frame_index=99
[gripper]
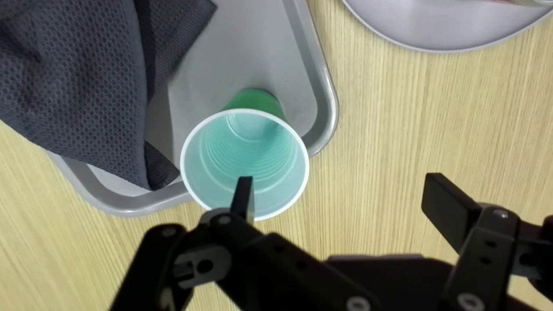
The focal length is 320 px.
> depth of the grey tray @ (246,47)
The depth at the grey tray @ (246,47) is 305 millimeters.
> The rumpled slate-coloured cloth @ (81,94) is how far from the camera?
The depth at the rumpled slate-coloured cloth @ (81,94) is 291 millimeters.
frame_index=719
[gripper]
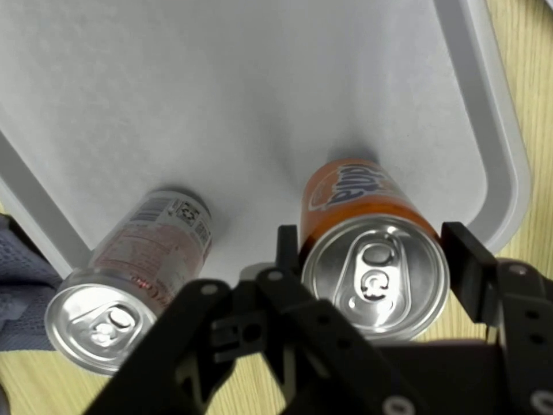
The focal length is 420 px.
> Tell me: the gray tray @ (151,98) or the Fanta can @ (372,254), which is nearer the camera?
The gray tray @ (151,98) and the Fanta can @ (372,254) differ in depth, and the closer of them is the Fanta can.
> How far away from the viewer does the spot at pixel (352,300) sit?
The estimated depth of the spot at pixel (352,300) from the camera is 155 millimeters.
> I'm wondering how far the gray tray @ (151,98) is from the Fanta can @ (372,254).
In the real scene, the Fanta can @ (372,254) and the gray tray @ (151,98) are separated by 172 millimeters, point to point.
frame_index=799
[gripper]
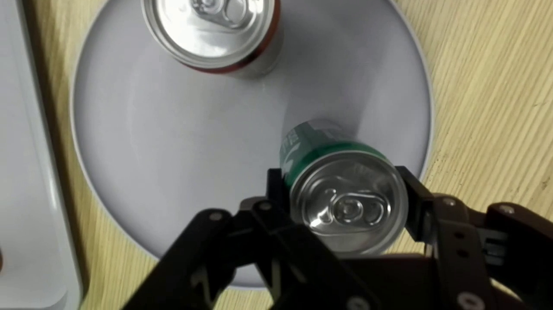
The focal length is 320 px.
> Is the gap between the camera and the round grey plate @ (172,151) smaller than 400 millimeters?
Yes.
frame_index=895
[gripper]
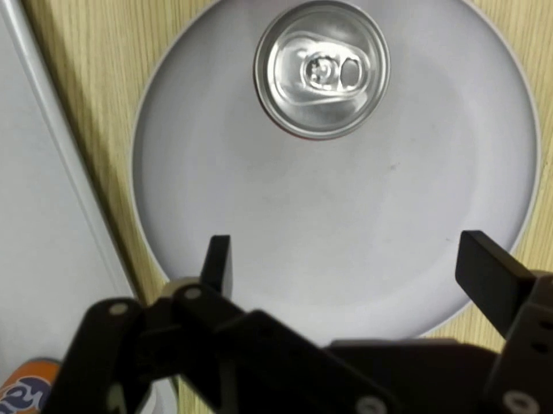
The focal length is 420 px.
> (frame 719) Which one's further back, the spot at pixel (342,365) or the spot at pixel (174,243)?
Out of the spot at pixel (342,365) and the spot at pixel (174,243), the one further from the camera is the spot at pixel (174,243).
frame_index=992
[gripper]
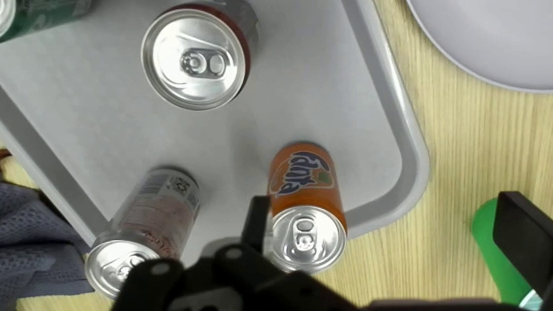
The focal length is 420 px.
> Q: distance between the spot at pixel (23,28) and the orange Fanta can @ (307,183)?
The straight-line distance between the spot at pixel (23,28) and the orange Fanta can @ (307,183) is 184 millimeters.
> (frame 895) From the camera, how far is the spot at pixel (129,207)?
The range from the camera to the spot at pixel (129,207) is 298 millimeters.
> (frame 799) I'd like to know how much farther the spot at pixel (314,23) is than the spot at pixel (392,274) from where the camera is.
With the spot at pixel (392,274) set to zero depth, the spot at pixel (314,23) sits at 136 millimeters.
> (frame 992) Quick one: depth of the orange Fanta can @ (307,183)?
The depth at the orange Fanta can @ (307,183) is 280 millimeters.
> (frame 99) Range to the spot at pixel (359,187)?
The distance between the lens and the spot at pixel (359,187) is 378 millimeters.
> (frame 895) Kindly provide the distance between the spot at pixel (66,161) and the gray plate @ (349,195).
Measured point to point, the spot at pixel (66,161) and the gray plate @ (349,195) are 190 millimeters apart.
